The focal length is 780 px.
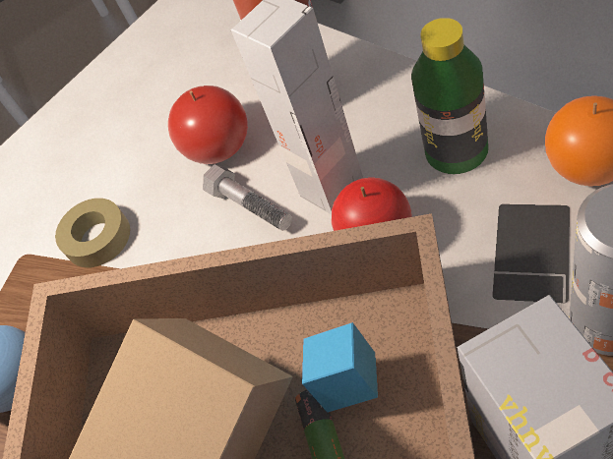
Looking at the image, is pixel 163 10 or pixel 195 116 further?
pixel 163 10

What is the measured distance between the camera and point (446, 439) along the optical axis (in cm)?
52.0

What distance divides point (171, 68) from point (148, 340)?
16.06 inches

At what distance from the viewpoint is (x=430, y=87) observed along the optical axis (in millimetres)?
570

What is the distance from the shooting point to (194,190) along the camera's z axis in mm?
703

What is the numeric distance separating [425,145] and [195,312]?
23.0 centimetres

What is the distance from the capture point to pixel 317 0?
2207 mm

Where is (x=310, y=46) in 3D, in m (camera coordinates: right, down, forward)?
(0.003, -0.124, 0.525)

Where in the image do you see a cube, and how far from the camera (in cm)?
(339, 368), 50.5 cm

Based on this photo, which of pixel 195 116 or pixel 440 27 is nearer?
pixel 440 27

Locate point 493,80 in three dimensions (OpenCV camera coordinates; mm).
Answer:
(457, -366, 1884)

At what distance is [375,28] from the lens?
2.085 m

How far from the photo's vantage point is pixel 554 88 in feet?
5.984

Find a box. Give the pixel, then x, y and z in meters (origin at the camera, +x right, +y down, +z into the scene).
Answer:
(180, 399), at (-0.075, 0.101, 0.462)

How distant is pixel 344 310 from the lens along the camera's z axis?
1.946 ft

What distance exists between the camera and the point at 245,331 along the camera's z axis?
604 mm

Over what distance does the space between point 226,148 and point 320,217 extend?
4.14 inches

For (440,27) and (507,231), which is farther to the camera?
(507,231)

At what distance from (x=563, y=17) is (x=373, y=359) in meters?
1.653
